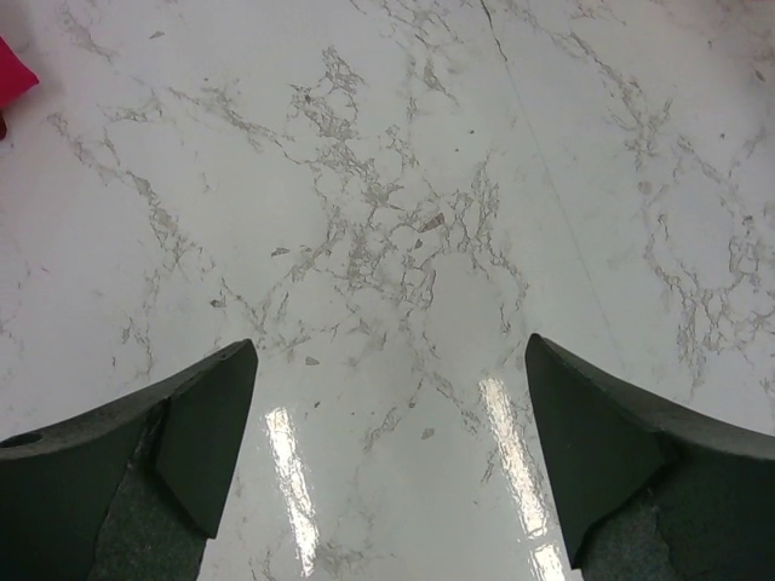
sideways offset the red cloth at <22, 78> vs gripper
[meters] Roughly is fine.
left: 0.28 meters

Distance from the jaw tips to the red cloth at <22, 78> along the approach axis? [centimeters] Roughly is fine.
roughly 28 centimeters

